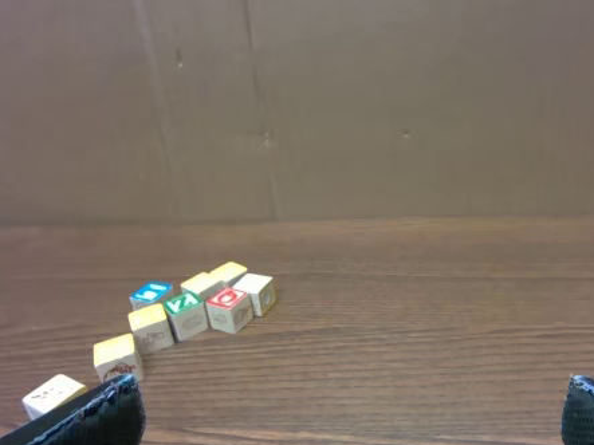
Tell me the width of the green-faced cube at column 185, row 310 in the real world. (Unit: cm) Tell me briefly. Around 3.0 cm, I'd say.
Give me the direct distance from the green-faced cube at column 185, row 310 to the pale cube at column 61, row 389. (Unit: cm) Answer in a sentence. That's roughly 11.2 cm.
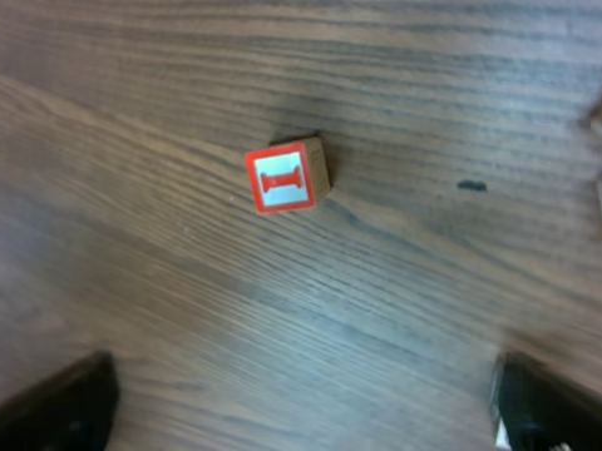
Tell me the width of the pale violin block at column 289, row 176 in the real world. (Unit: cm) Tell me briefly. Around 3.8 cm, I'd say.
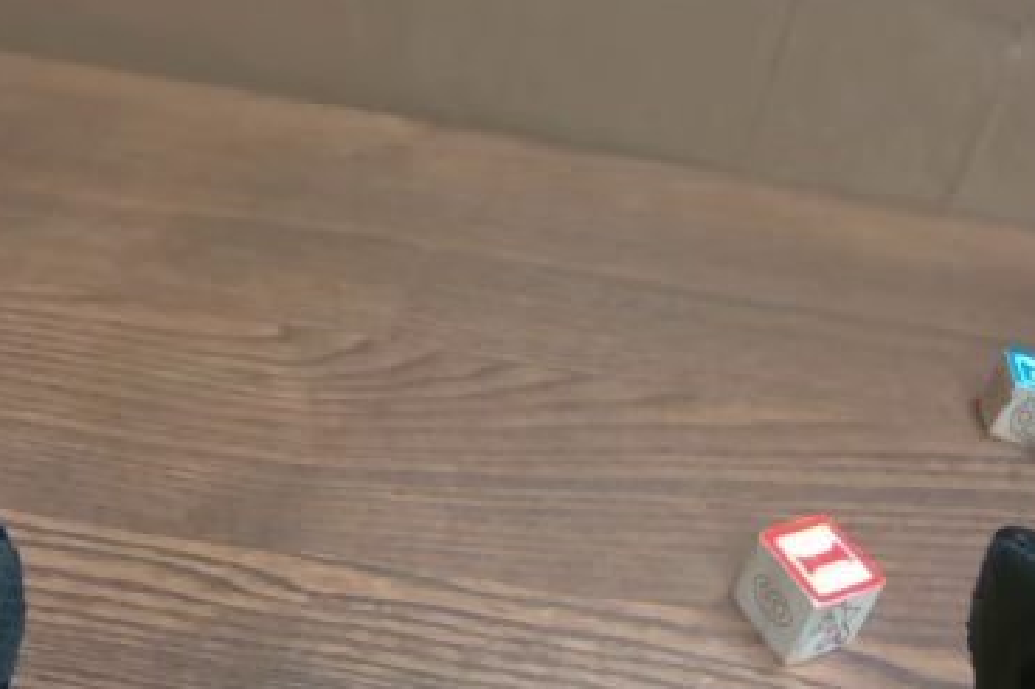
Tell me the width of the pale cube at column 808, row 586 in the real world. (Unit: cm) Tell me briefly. Around 4.4 cm, I'd say.
